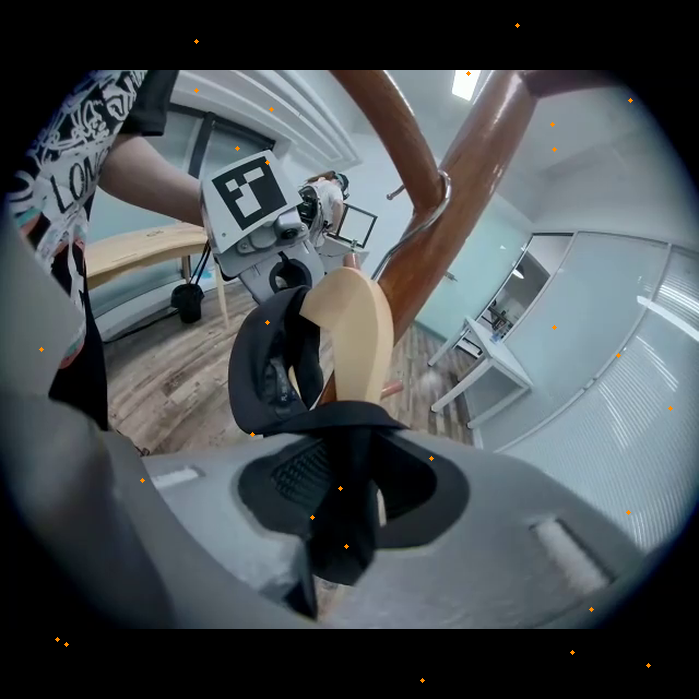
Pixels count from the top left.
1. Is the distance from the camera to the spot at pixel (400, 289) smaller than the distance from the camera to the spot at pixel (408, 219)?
Yep
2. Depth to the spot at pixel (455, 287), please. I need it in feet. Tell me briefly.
Looks like 7.4 ft.
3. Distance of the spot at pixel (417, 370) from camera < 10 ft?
Yep
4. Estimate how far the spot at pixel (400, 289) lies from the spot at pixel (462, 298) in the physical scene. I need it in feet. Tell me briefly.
My estimate is 9.6 ft.
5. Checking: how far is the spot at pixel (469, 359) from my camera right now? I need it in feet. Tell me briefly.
9.2 ft or so.
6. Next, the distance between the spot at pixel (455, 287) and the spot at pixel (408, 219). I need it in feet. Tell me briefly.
Best guess: 4.1 ft.
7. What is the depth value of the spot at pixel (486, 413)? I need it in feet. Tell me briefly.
Maybe 4.3 ft.
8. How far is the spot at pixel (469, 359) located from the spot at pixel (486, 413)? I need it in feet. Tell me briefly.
Roughly 5.9 ft.
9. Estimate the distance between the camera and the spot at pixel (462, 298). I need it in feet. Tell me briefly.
I'd say 7.6 ft.
